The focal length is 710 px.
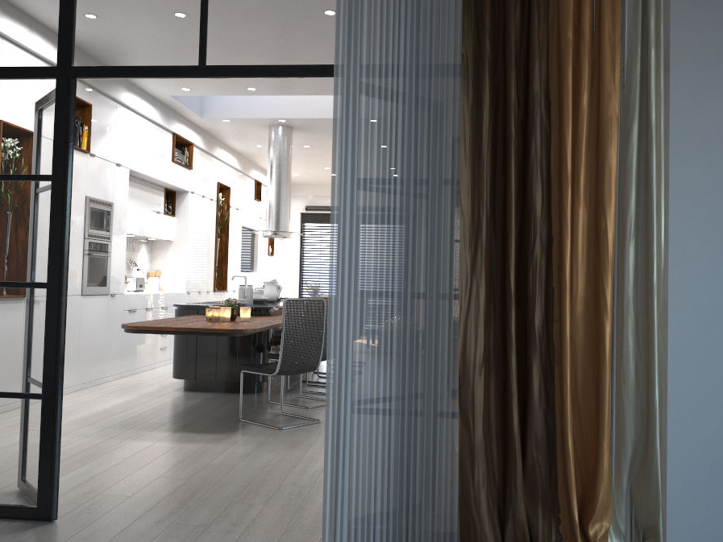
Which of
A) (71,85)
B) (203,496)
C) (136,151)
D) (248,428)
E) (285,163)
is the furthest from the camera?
(285,163)

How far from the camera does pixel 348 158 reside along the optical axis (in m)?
2.98

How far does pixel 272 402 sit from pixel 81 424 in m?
1.78

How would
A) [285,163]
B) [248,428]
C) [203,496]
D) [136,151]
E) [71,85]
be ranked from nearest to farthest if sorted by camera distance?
[71,85] < [203,496] < [248,428] < [136,151] < [285,163]

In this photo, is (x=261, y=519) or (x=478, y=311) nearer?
(x=478, y=311)

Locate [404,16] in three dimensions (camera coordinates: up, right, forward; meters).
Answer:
(1.07, 0.18, 2.97)

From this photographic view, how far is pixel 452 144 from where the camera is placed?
2.93 m

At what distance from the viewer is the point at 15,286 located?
341cm

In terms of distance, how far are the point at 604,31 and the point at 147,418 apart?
4610 mm

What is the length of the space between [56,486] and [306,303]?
8.80 ft

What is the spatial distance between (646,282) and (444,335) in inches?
32.2

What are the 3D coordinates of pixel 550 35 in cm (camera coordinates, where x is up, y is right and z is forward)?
(96, 77, 288)

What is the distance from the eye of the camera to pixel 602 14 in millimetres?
2834

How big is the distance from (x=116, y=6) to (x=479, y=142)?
1894mm

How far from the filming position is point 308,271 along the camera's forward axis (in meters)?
16.4

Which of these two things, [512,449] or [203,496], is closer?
[512,449]

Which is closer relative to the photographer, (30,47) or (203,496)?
(30,47)

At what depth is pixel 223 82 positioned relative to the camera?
26.0 ft

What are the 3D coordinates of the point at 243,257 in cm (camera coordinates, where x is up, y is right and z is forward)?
(26, -220, 1335)

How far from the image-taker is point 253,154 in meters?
12.4

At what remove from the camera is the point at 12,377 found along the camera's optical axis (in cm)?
341

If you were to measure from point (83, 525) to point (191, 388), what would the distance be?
13.2ft

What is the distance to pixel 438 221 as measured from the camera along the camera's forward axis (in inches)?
115
